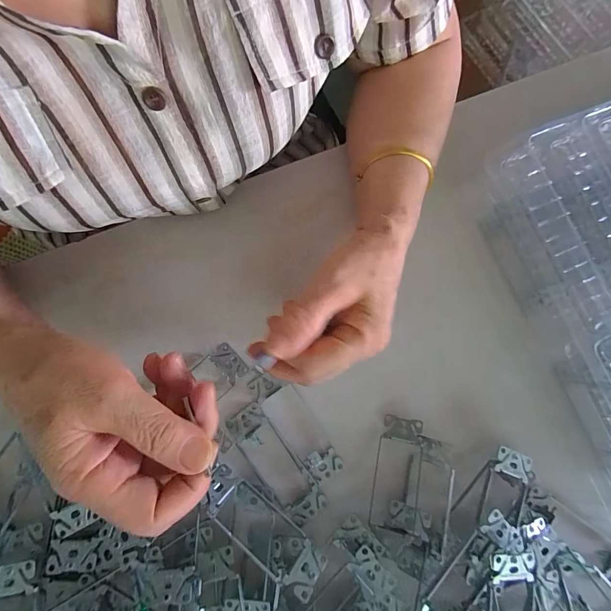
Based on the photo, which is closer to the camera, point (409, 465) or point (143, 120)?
point (143, 120)

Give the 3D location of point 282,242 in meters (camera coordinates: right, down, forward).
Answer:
(-0.023, -0.062, 0.339)

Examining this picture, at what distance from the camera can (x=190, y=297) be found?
0.320 m

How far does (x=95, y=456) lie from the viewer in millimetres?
183

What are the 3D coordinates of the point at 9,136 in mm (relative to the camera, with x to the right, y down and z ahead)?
(-156, -89, 182)

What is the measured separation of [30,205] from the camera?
0.688 ft

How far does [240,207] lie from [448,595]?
369 millimetres

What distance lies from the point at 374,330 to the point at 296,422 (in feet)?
0.417

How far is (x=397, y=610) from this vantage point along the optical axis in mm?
256

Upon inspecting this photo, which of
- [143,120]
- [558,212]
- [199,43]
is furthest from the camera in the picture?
[558,212]

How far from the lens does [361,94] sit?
321 mm

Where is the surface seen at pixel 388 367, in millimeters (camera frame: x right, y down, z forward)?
(78, 58, 322)

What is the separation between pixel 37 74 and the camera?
0.176m

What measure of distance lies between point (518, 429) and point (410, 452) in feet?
0.345

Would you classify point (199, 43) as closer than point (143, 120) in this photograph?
Yes

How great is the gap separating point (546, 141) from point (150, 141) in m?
0.315

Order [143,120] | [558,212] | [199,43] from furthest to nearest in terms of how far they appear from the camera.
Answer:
[558,212] → [143,120] → [199,43]

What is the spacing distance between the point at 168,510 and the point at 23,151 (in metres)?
0.209

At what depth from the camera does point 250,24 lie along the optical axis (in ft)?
0.600

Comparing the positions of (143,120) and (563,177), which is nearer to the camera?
(143,120)

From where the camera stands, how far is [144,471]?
202 mm

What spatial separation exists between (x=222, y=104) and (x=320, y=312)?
0.141 m

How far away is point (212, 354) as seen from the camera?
31.0cm
